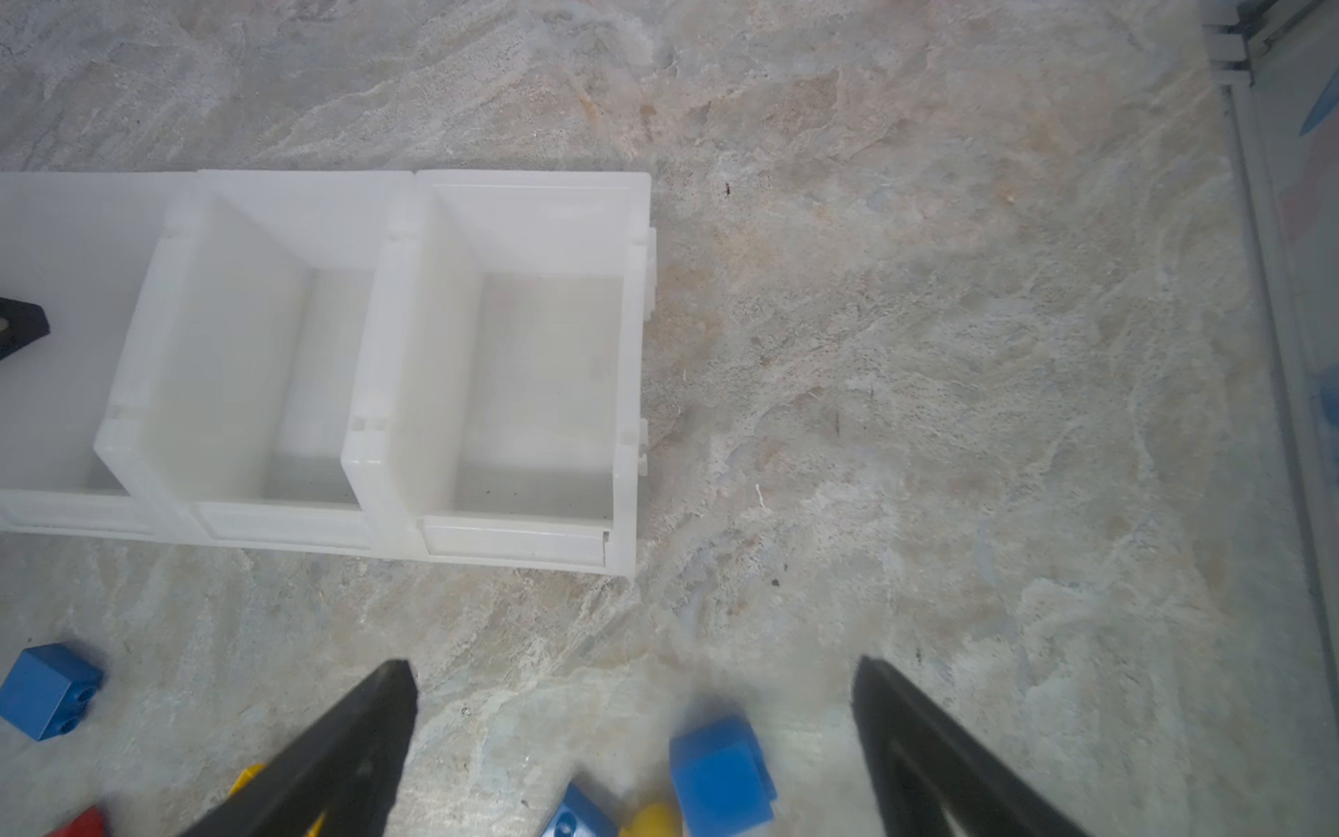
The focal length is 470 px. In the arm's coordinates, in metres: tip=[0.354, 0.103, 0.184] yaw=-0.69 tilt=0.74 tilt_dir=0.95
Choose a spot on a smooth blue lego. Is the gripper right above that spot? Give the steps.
Smooth blue lego: at (718, 768)
Going straight down, the gripper lands at: (665, 605)
Offset right in the picture ≈ 0.025 m
Offset up in the picture ≈ -0.063 m
Picture right, in the arm's axes = (cos(yaw), sin(yaw)) = (cos(-0.69), sin(-0.69)) = (0.771, -0.637)
Picture up, in the arm's axes = (-sin(yaw), cos(yaw)) = (0.637, 0.771)
Move = offset right × picture right + offset up × picture up = 0.025 × (0.771, -0.637) + (-0.063) × (0.637, 0.771) = (-0.021, -0.064) m
Goal = tip + move = (0.354, 0.103) + (-0.021, -0.064) = (0.333, 0.039) m
Length of the move = √((-0.021)² + (-0.064)²) = 0.067 m
Lined up (within 0.02 m)? 0.067 ≥ 0.02, so no
